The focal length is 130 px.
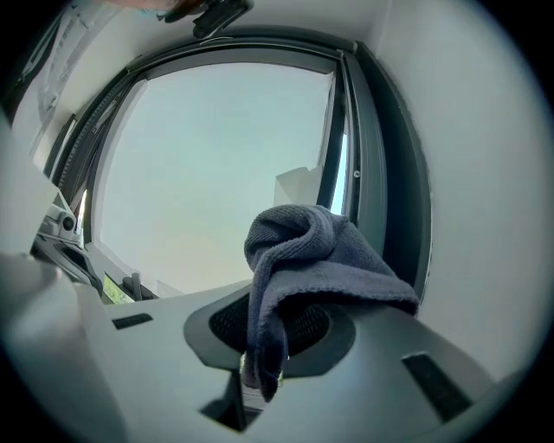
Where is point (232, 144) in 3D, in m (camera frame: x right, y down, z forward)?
(-0.102, -0.175, 0.273)

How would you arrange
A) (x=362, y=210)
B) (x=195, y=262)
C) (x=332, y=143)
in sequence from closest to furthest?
(x=362, y=210) → (x=332, y=143) → (x=195, y=262)

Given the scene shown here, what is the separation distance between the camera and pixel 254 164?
27.0cm

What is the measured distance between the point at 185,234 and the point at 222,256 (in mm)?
104

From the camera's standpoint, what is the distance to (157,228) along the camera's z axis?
0.263 meters

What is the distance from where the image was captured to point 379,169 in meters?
0.103

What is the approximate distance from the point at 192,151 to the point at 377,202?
1.242 ft

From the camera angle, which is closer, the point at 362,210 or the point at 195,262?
the point at 362,210

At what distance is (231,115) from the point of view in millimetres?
276

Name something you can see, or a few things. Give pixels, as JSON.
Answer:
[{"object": "cloth", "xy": [316, 260]}]

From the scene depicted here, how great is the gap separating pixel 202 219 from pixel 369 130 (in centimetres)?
32.6

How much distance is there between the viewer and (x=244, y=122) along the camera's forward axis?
27.5 cm

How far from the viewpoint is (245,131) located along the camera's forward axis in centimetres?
27.4

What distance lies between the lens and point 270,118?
0.274 meters

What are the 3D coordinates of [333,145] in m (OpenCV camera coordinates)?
(0.104, -0.133, 0.209)

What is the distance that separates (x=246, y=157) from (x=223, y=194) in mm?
96

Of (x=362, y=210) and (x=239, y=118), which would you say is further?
(x=239, y=118)

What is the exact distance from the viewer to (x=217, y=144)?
27.4 cm
